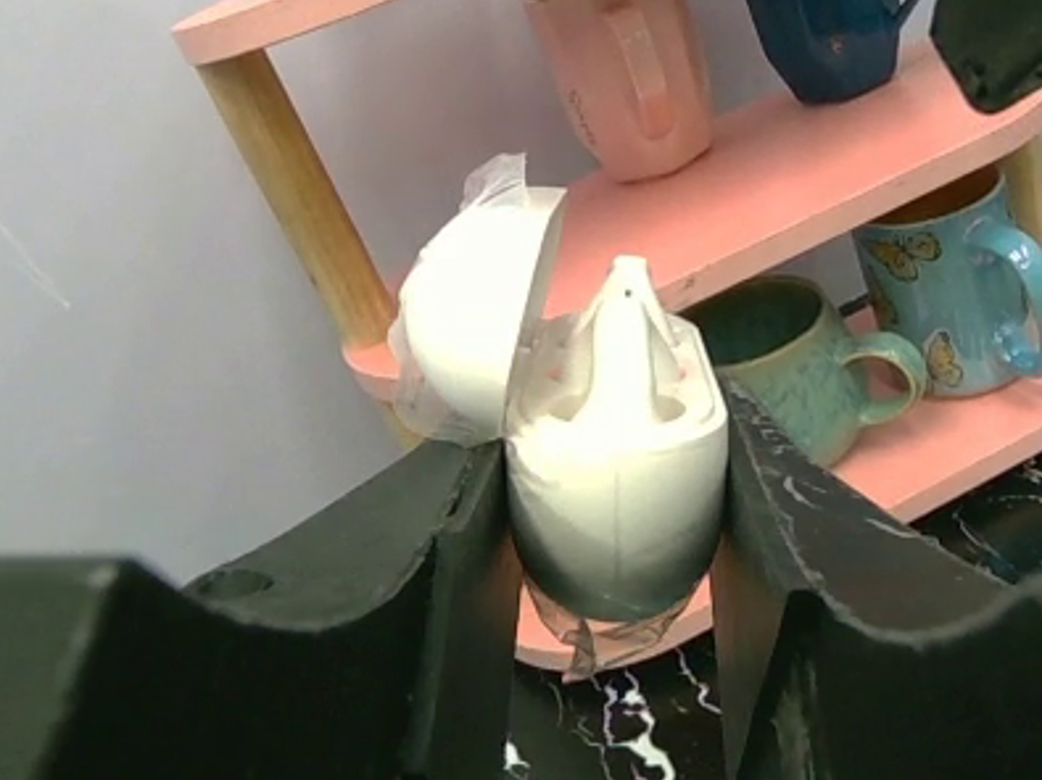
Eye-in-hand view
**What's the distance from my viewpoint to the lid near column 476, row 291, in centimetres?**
10.5 cm

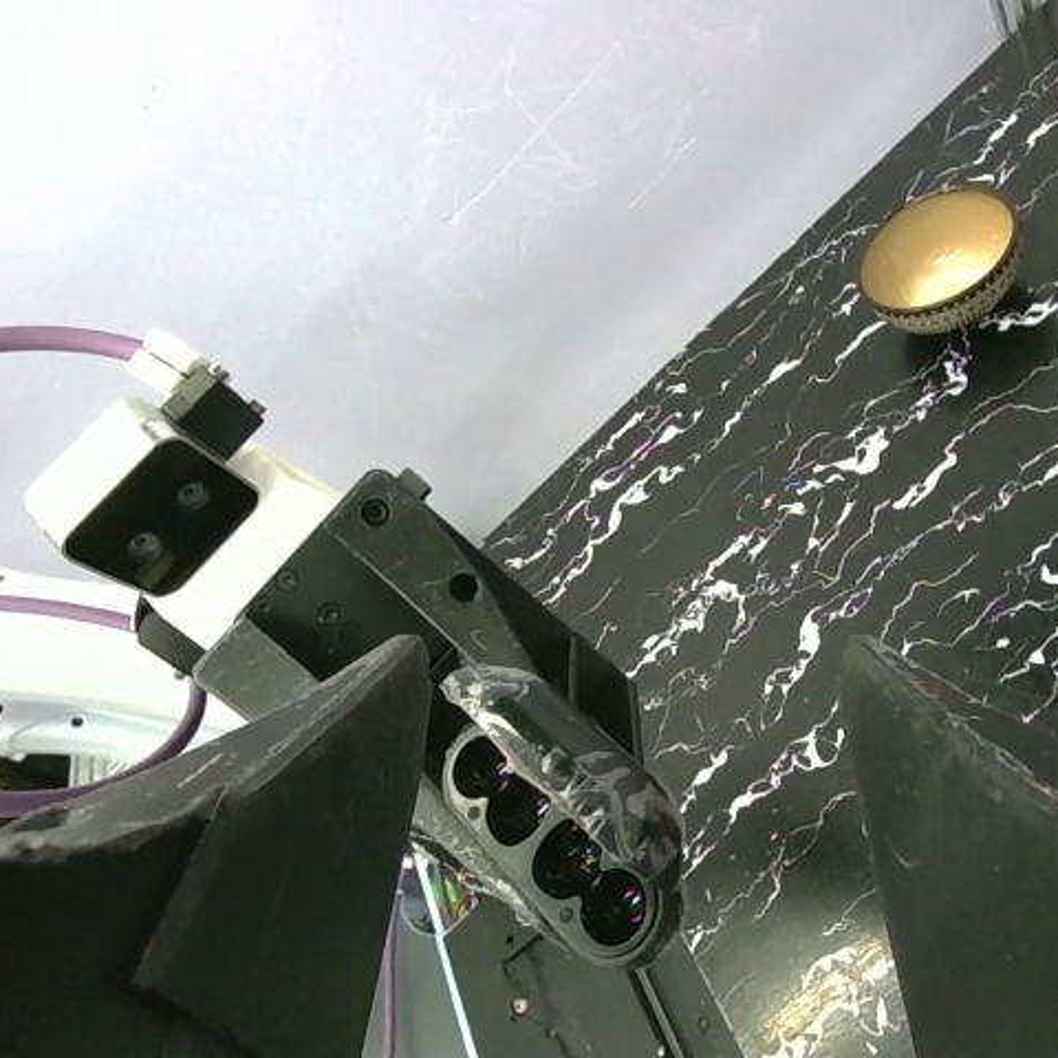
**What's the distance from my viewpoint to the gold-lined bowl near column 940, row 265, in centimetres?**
61.4 cm

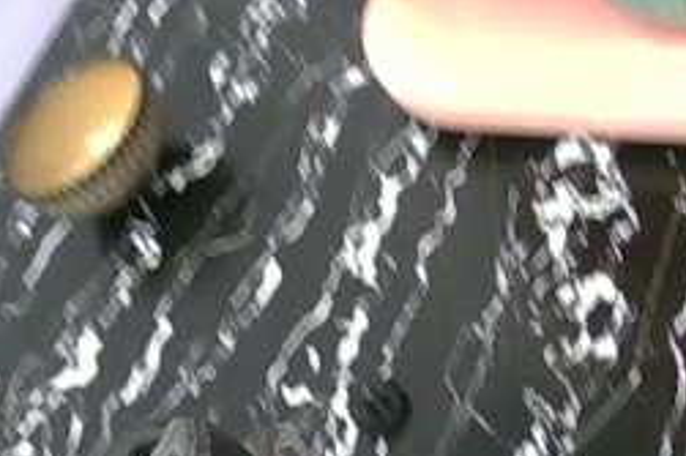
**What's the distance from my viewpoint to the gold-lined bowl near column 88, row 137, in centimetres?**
64.6 cm

